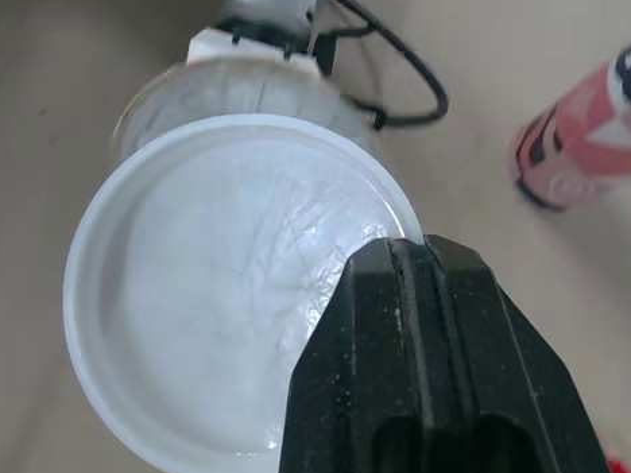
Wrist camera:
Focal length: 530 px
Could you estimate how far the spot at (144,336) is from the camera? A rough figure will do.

106mm

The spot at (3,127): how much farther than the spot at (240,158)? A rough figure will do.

150mm

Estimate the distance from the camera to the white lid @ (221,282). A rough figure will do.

111mm

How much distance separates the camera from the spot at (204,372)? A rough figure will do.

109mm

